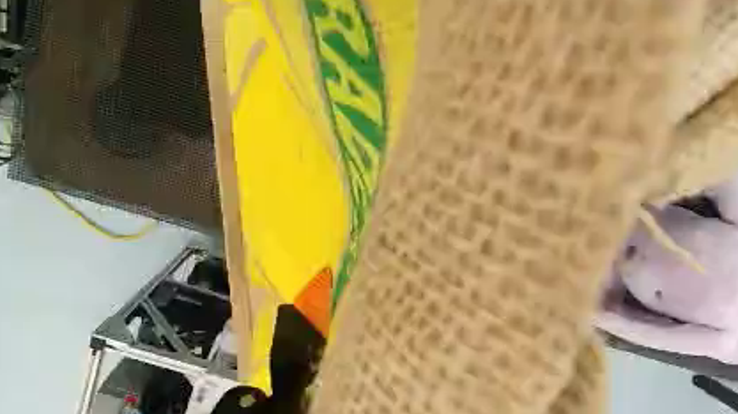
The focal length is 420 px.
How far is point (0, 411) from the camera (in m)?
1.335
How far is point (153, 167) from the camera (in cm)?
51.9
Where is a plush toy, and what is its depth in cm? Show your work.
Location: (724, 287)
Opposite edges: (682, 207), (737, 362)
Size in the image = √((737 − 682)² + (362 − 207)²) = 164 px
Actual size ≈ 16.1 cm
Depth = focal length × actual size / size in the image = 420 × 16.1 / 164 = 41.2 cm
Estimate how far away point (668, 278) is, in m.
0.415
